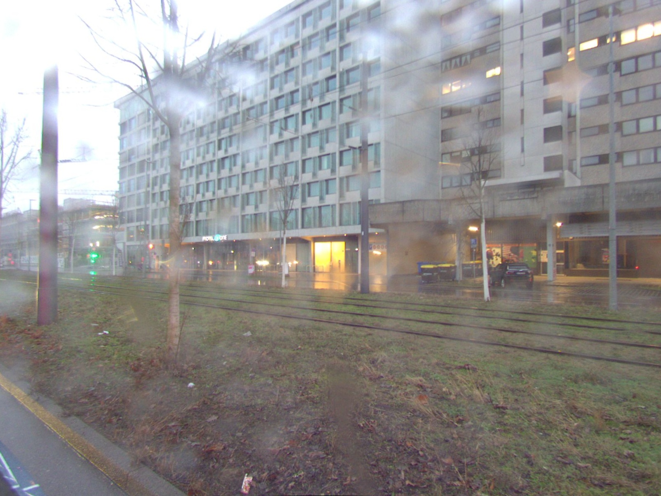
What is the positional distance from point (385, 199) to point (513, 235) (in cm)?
1233

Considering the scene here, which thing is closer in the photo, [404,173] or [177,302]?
[177,302]

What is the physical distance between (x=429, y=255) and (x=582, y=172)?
16790mm

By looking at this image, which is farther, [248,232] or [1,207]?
[248,232]

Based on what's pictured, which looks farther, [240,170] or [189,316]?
[240,170]

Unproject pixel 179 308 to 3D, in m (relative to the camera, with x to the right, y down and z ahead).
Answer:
(-4.27, 1.67, 11.57)

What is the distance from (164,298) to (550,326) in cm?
1182

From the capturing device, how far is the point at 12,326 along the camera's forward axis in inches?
326

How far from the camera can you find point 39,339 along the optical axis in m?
7.04

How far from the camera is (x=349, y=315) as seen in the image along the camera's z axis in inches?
399

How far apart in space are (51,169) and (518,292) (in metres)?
24.6

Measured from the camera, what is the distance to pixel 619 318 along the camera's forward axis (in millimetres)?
9762

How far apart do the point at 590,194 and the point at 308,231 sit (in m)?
27.8

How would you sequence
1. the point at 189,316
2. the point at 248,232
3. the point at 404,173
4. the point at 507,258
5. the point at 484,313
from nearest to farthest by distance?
the point at 189,316 → the point at 484,313 → the point at 507,258 → the point at 404,173 → the point at 248,232

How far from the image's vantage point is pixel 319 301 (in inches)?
542

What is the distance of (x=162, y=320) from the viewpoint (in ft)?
31.5

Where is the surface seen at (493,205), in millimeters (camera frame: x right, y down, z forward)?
(12851, -3238, 32744)

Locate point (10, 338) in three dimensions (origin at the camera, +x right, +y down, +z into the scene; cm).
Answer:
(-564, 155, 719)

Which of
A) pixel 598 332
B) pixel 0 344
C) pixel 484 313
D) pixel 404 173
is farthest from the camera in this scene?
pixel 404 173

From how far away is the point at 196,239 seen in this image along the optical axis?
62.9 metres

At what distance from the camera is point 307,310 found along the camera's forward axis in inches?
444

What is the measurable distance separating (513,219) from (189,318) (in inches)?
1388

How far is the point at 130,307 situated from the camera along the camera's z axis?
1226 cm
